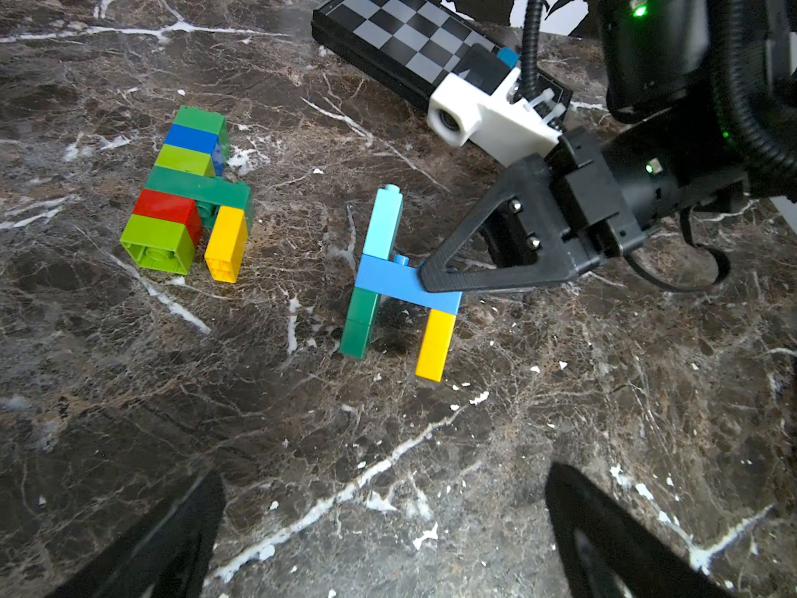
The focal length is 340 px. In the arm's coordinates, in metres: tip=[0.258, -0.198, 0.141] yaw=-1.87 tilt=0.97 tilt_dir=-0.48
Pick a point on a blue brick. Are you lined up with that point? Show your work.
Blue brick: at (389, 279)
Where the gripper would land if lowered vertically: (325, 478)
Gap right in the image ≈ 0.024 m
Gap up in the image ≈ 0.099 m
Image right, in the arm's axes = (cos(yaw), sin(yaw)) = (cos(-1.87), sin(-1.87)) = (-0.295, -0.956)
Image up, in the arm's axes = (-sin(yaw), cos(yaw)) = (0.956, -0.295)
Move = gap right × image right + gap up × image up = 0.024 × (-0.295, -0.956) + 0.099 × (0.956, -0.295) = (0.088, -0.052) m
Goal = tip + move = (0.258, -0.198) + (0.088, -0.052) = (0.346, -0.250) m
Length of the move = √(0.088² + (-0.052)²) = 0.102 m
Lined up (within 0.02 m)? 0.102 ≥ 0.02, so no
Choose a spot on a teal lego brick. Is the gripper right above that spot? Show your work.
Teal lego brick: at (386, 213)
Where the gripper would land if lowered vertically: (325, 478)
Gap right in the image ≈ 0.019 m
Gap up in the image ≈ 0.136 m
Image right, in the arm's axes = (cos(yaw), sin(yaw)) = (cos(-1.87), sin(-1.87)) = (-0.295, -0.956)
Image up, in the arm's axes = (-sin(yaw), cos(yaw)) = (0.956, -0.295)
Move = gap right × image right + gap up × image up = 0.019 × (-0.295, -0.956) + 0.136 × (0.956, -0.295) = (0.124, -0.058) m
Goal = tip + move = (0.258, -0.198) + (0.124, -0.058) = (0.382, -0.256) m
Length of the move = √(0.124² + (-0.058)²) = 0.137 m
Lined up (within 0.02 m)? 0.137 ≥ 0.02, so no
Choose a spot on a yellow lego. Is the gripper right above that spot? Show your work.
Yellow lego: at (230, 231)
Where the gripper would land if lowered vertically: (325, 478)
Gap right in the image ≈ -0.076 m
Gap up in the image ≈ 0.135 m
Image right, in the arm's axes = (cos(yaw), sin(yaw)) = (cos(-1.87), sin(-1.87)) = (-0.295, -0.956)
Image up, in the arm's axes = (-sin(yaw), cos(yaw)) = (0.956, -0.295)
Move = gap right × image right + gap up × image up = -0.076 × (-0.295, -0.956) + 0.135 × (0.956, -0.295) = (0.151, 0.033) m
Goal = tip + move = (0.258, -0.198) + (0.151, 0.033) = (0.409, -0.165) m
Length of the move = √(0.151² + 0.033²) = 0.155 m
Lined up (within 0.02 m)? 0.155 ≥ 0.02, so no
